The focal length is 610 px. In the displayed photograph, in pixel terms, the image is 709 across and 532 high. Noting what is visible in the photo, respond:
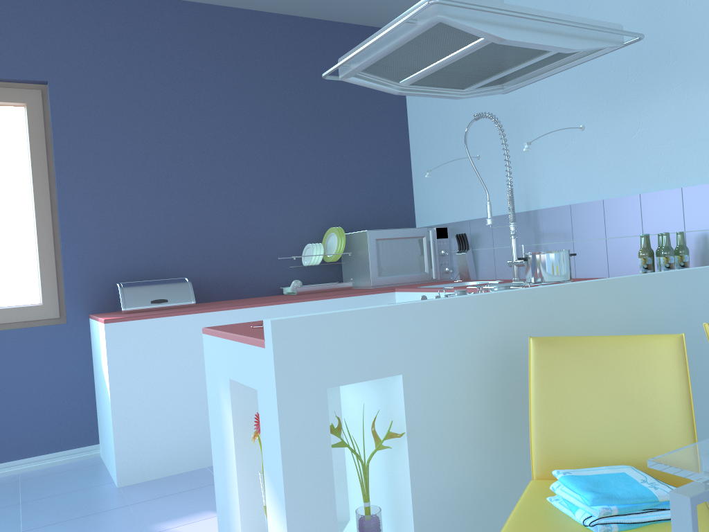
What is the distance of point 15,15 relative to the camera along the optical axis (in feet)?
10.3

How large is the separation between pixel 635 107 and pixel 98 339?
2.71 metres

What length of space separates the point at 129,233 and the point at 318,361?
7.39ft

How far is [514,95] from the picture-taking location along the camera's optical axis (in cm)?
338

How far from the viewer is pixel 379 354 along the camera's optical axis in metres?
1.54

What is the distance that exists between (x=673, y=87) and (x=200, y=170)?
245 centimetres

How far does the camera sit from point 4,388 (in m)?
3.05

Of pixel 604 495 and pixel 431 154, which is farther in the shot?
pixel 431 154

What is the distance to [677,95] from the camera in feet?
8.43

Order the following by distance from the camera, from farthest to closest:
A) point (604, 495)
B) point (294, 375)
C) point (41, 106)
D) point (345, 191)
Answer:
1. point (345, 191)
2. point (41, 106)
3. point (294, 375)
4. point (604, 495)

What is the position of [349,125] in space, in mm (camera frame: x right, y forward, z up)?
(-34, 4051, 930)

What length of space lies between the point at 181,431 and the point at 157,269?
0.98m

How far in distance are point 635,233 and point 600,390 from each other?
5.16 ft

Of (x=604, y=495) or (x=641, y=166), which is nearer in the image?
(x=604, y=495)

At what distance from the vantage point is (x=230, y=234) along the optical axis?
363cm

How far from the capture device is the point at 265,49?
378cm

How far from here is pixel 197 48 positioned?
3575mm

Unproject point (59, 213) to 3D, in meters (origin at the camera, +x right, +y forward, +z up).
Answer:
(-1.54, 3.19, 0.27)

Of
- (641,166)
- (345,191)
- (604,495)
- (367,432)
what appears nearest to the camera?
(604,495)

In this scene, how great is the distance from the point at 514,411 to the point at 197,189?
7.91ft

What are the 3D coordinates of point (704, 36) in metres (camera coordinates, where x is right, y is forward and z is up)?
(1.40, 2.46, 0.92)

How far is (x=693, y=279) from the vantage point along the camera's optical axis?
86.1 inches

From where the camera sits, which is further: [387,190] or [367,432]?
[387,190]
